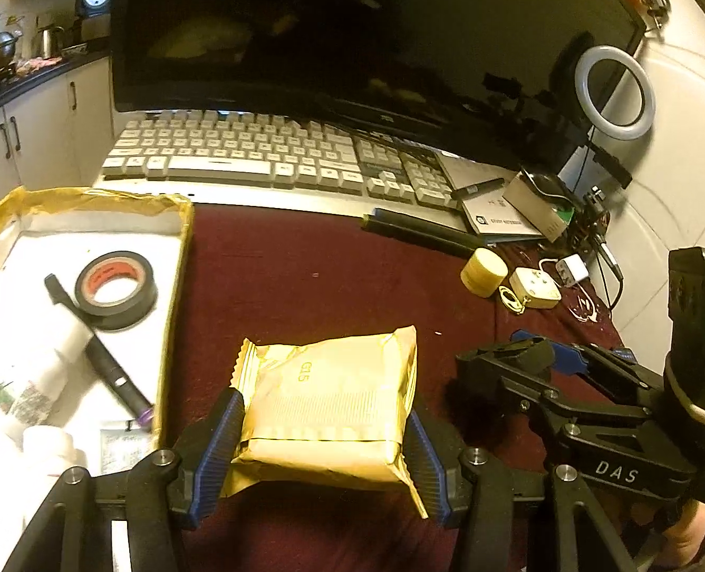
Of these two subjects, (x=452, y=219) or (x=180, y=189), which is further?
(x=452, y=219)

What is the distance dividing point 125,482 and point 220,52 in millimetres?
397

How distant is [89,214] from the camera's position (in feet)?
0.637

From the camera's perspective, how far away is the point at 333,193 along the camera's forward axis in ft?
1.084

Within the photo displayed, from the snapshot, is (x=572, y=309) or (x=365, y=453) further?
(x=572, y=309)

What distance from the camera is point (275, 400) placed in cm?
10.0

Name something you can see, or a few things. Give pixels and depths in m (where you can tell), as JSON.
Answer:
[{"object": "white bottle", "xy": [45, 374], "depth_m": 0.097}, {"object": "black pen", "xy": [116, 369], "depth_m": 0.134}, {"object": "paper-lined cardboard box", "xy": [176, 258]}, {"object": "black tape roll", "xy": [116, 290], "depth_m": 0.181}, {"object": "gold foil packet", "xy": [329, 385], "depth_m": 0.098}]

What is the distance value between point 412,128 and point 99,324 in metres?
0.423

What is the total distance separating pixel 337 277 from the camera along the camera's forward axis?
0.841ft

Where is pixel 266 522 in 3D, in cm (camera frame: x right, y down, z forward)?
(-3.9, 11.4, 12.3)

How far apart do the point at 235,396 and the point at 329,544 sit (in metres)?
0.099

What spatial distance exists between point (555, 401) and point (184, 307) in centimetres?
21.6

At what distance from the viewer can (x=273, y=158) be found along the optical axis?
0.309 m

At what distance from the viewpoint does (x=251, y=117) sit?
340 millimetres

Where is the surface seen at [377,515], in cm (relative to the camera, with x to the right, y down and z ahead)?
(1.6, 12.0, 14.0)

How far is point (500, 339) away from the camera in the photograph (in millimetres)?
263

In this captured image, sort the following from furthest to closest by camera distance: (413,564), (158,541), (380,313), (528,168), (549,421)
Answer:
(528,168), (380,313), (413,564), (549,421), (158,541)

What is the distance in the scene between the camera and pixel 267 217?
28.4 cm
